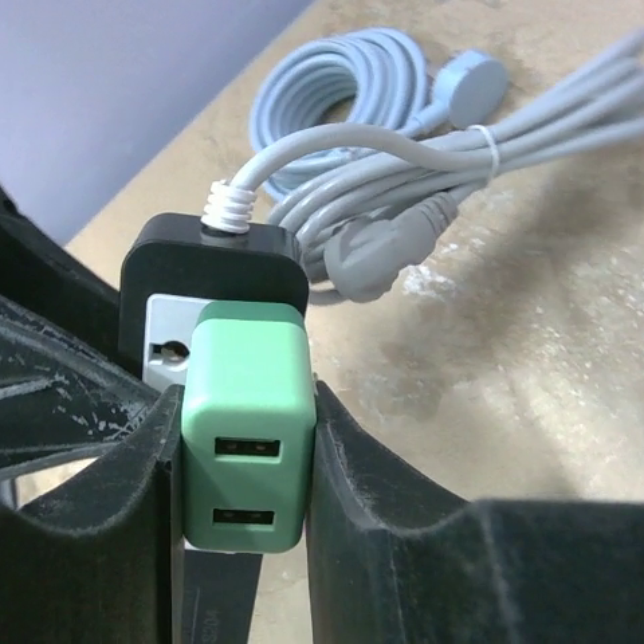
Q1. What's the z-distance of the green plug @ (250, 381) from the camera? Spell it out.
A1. eleven centimetres

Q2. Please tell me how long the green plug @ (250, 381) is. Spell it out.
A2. six centimetres

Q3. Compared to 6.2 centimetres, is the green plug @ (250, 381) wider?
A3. no

